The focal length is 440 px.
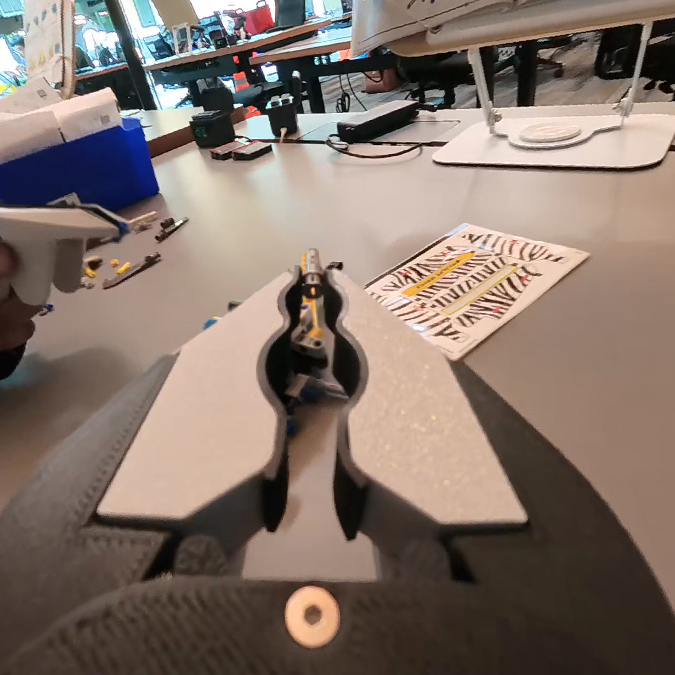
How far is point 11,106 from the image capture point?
61.1cm

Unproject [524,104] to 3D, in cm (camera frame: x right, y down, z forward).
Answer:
(80.1, -102.5, 190.4)

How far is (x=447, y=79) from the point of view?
2.280 metres

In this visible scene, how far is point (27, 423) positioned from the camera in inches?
10.87

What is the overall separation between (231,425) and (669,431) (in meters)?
0.205

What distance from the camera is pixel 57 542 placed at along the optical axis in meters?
0.061

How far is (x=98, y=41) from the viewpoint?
429.6 centimetres

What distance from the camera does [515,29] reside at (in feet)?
1.239

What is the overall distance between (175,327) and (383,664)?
318 mm

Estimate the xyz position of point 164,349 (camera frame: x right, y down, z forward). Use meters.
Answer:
(-0.127, 0.007, 0.314)

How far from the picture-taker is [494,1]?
35.7 centimetres

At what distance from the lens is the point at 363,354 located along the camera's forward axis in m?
0.097

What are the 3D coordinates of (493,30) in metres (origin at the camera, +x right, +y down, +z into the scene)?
(0.137, -0.275, 0.385)

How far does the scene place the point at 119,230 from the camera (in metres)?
0.255

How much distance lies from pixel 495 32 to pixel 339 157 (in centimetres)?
26.7

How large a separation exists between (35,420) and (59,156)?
38.9cm
